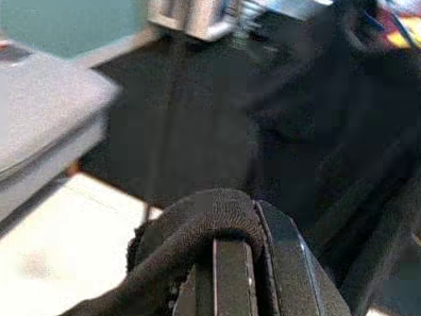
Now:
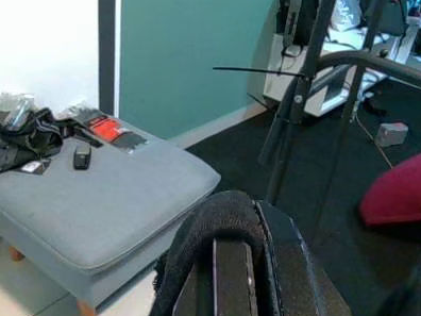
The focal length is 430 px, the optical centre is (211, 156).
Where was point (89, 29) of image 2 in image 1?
out of view
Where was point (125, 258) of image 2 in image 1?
[23, 169]
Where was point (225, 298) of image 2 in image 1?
on the gripper
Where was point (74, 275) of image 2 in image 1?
out of view
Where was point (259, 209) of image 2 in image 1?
on the gripper
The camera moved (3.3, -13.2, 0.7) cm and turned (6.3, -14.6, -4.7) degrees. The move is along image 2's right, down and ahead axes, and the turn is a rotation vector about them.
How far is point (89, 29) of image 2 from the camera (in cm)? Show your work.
In image 1: out of view, so can't triangulate
Depth ≈ 135.5 cm
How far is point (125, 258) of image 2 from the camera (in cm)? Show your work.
In image 1: (23, 169)
Lens distortion: small
With the camera's turn undone = (23, 169) rotated by (-6.3, 14.6, 4.7) degrees = (140, 204)
Shift in y = 204 - 258 = -54 px
Pixels from centre = 204 - 156 = 48 px
Depth = (focal length * move down - pixels from centre * move ahead) / shift = (430 * (-13.2) - 48 * 0.7) / (-54) = (-5676 - 33.6) / (-54) = -5709.6 / (-54) = 105.7 cm
